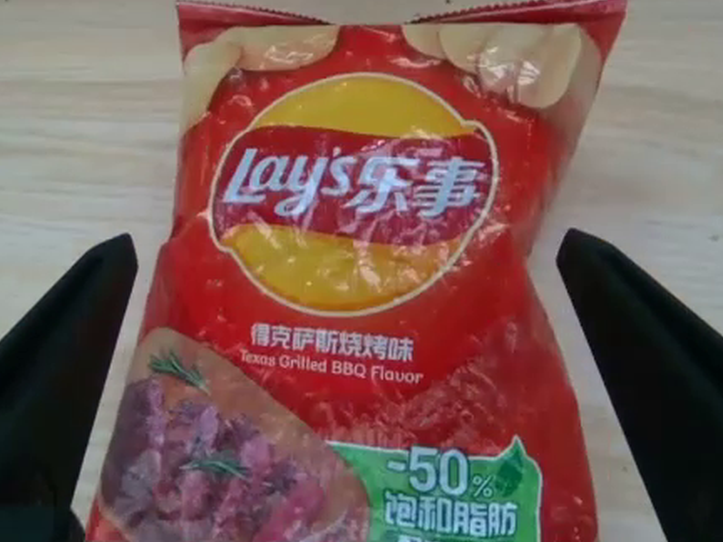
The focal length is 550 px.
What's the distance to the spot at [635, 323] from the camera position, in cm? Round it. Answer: 10 centimetres
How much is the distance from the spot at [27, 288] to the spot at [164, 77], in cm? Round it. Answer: 13 centimetres
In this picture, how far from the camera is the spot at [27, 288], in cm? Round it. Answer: 24 centimetres
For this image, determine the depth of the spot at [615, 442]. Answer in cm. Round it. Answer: 19 centimetres
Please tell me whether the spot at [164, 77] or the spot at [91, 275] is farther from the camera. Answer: the spot at [164, 77]
